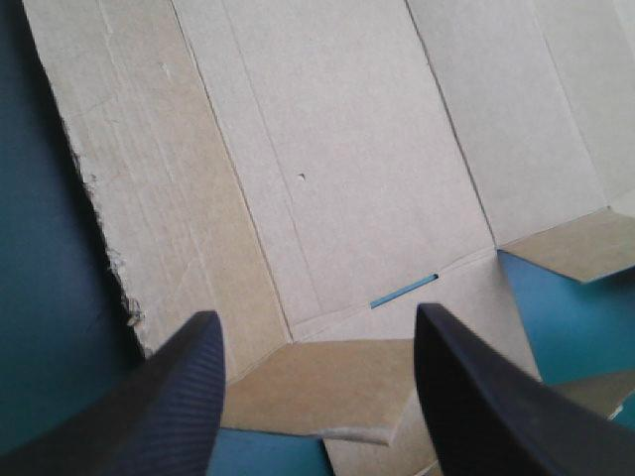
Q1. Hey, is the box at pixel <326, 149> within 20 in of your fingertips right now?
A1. Yes.

